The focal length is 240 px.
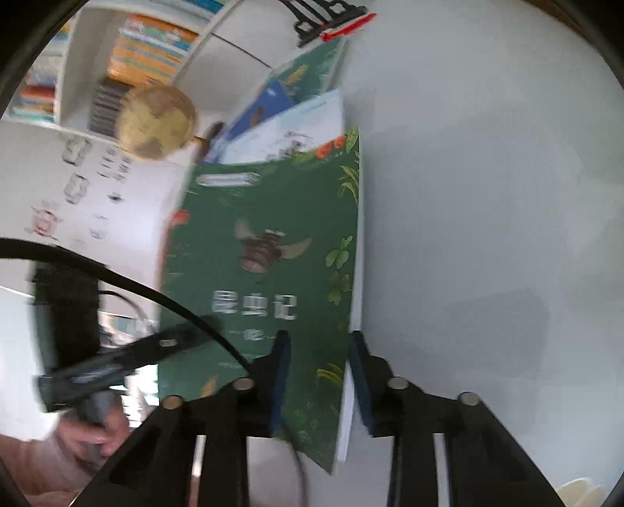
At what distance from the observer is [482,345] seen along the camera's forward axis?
89 mm

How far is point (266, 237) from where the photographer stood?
0.516 feet

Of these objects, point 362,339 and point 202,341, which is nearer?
point 362,339

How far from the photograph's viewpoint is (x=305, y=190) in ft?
0.494

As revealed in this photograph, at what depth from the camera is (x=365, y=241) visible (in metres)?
0.144

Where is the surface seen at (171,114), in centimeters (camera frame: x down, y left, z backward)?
(-32.6, 28.7, -33.7)

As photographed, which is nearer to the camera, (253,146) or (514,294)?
(514,294)

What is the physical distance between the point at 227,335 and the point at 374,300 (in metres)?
0.097

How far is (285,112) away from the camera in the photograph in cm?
19.5

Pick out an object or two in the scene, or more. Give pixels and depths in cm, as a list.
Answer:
- globe (155,121): 32.0 cm

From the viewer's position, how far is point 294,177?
0.520 ft

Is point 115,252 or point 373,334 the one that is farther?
point 115,252

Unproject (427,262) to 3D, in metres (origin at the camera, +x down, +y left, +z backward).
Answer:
(-0.007, -0.059, -0.116)

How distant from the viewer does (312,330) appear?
0.427 ft

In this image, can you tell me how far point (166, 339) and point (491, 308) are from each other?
0.183m

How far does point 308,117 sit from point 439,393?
221 mm

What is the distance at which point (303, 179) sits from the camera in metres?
0.154

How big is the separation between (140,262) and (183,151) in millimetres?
1221
